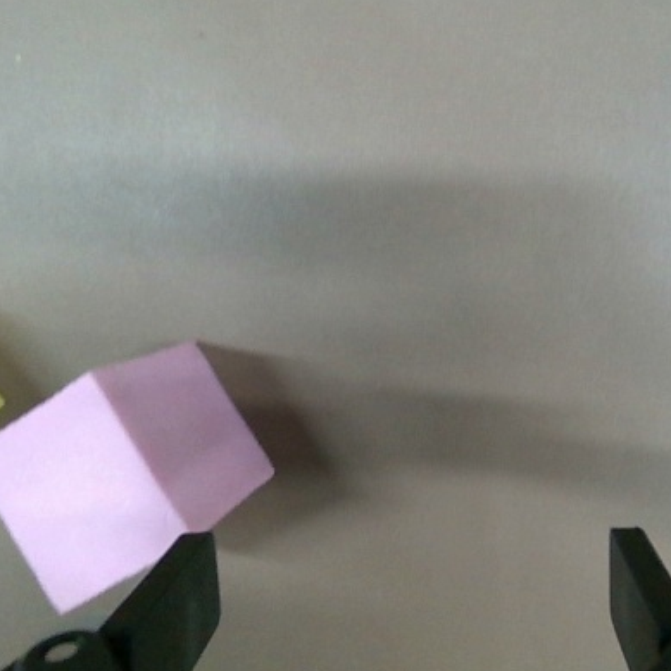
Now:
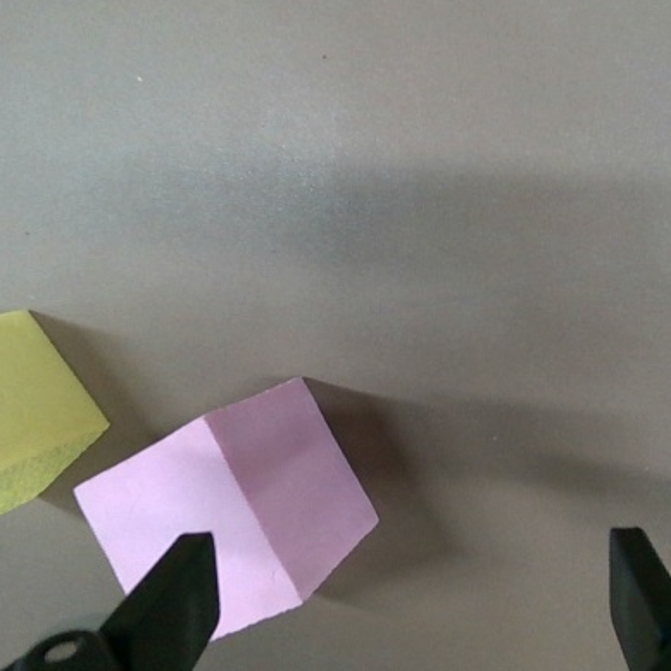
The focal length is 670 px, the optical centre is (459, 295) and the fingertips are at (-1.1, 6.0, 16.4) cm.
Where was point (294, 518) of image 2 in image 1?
[186, 468]
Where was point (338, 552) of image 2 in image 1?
[232, 499]
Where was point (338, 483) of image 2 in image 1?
[232, 438]
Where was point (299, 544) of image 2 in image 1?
[191, 491]
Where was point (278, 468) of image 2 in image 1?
[170, 423]
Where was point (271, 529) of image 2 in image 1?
[163, 477]
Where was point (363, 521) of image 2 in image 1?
[257, 472]
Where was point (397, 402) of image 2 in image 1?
[290, 360]
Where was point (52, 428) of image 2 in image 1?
out of view
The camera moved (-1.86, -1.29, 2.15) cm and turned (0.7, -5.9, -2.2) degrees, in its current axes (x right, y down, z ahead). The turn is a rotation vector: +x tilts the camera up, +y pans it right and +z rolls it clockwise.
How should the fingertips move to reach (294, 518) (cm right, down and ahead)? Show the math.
Same point in image 1: (186, 468)
Lens distortion: small
With the camera's turn undone = (186, 468) rotated by (-0.7, 5.9, 2.2) degrees = (256, 461)
Disparity in y = 461 − 518 = -57 px
Pixels from centre = 461 − 295 = 166 px
Depth = (focal length × move down − pixels from centre × move ahead) / disparity = (670 × (-1.29) − 166 × 2.15) / (-57) = (-864.3 − 356.9) / (-57) = -1221.2 / (-57) = 21.4 cm
Right of the camera = (x − centre x) × depth / focal length = (294 − 459) × 21.4 / 670 = -5.3 cm
Down from the camera = (y − centre y) × depth / focal length = (518 − 295) × 21.4 / 670 = 7.1 cm
Offset = (right, down, depth) − fingertips = (-5.3, 7.1, 21.4) − (-1.1, 6.0, 16.4) = (-4.2, 1.1, 5.0) cm
Between the fingers? no
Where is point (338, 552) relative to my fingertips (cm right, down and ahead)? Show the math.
Same point in image 1: (232, 499)
Lens distortion: small
With the camera's turn undone = (232, 499) rotated by (-0.7, 5.9, 2.2) degrees = (298, 495)
Disparity in y = 495 − 552 = -57 px
Pixels from centre = 495 − 295 = 200 px
Depth = (focal length × move down − pixels from centre × move ahead) / disparity = (670 × (-1.29) − 200 × 2.15) / (-57) = (-864.3 − 430) / (-57) = -1294.3 / (-57) = 22.7 cm
Right of the camera = (x − centre x) × depth / focal length = (338 − 459) × 22.7 / 670 = -4.1 cm
Down from the camera = (y − centre y) × depth / focal length = (552 − 295) × 22.7 / 670 = 8.7 cm
Offset = (right, down, depth) − fingertips = (-4.1, 8.7, 22.7) − (-1.1, 6.0, 16.4) = (-3.0, 2.7, 6.3) cm
Between the fingers? no
